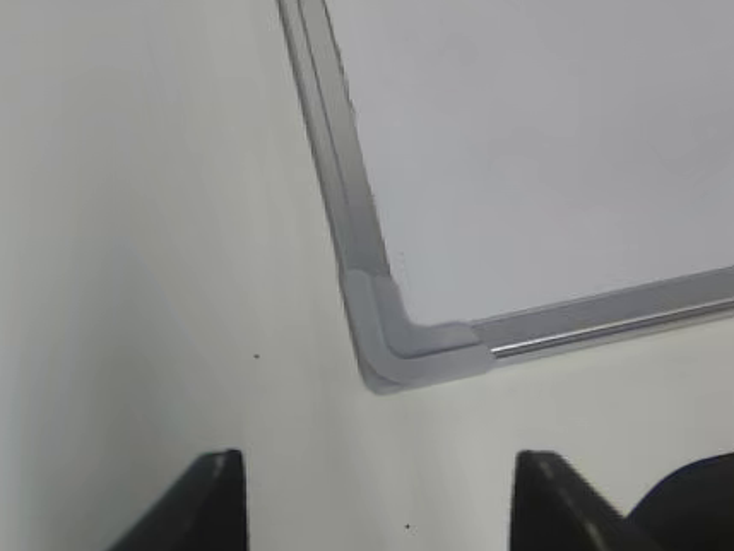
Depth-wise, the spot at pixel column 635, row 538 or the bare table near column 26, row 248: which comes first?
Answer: the spot at pixel column 635, row 538
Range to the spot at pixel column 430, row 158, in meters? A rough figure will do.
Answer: 0.35 meters
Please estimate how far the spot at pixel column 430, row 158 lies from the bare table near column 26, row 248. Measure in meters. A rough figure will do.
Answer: 0.17 meters
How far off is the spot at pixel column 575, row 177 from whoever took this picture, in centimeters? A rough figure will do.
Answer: 35 centimeters
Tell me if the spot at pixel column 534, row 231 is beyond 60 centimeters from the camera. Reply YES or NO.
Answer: NO
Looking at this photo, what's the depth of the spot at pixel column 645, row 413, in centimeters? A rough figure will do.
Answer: 32 centimeters
